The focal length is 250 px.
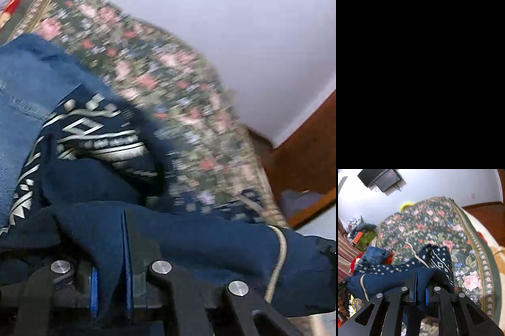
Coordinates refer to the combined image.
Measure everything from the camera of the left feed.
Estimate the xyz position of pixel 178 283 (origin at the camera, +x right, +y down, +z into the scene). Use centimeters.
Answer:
(0.4, 3.5, 6.9)

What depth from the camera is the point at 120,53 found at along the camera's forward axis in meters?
0.531

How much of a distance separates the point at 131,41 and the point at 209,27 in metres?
1.037

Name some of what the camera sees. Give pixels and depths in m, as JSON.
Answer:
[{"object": "floral bedspread", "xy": [172, 78], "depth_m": 0.597}, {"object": "navy patterned garment", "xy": [192, 240], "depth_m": 0.123}]

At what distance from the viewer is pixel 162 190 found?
19.0 cm

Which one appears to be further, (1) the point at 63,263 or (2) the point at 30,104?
(2) the point at 30,104

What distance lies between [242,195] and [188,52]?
51.3cm

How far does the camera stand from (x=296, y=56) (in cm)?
162.2

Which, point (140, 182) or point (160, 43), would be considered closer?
point (140, 182)

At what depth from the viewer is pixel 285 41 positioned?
150.4 centimetres

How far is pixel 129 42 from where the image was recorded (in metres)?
0.575

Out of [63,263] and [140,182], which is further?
[140,182]

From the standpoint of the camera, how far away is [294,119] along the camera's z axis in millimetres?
2180

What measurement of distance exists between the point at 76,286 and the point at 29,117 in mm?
159

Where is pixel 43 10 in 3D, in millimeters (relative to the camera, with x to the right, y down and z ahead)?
(-241, -331, 392)

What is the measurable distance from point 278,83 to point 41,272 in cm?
212.6

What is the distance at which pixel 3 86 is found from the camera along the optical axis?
16.1 cm

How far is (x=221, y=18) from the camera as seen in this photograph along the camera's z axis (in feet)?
4.366
